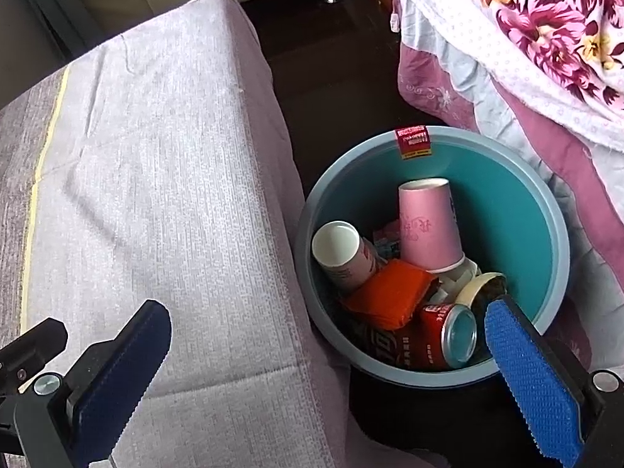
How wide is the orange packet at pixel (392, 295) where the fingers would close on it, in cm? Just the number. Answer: 5.1
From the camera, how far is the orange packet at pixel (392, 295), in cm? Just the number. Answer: 32.0
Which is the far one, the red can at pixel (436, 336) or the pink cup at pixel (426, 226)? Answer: pink cup
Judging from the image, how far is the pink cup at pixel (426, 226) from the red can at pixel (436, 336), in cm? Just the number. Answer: 11.5
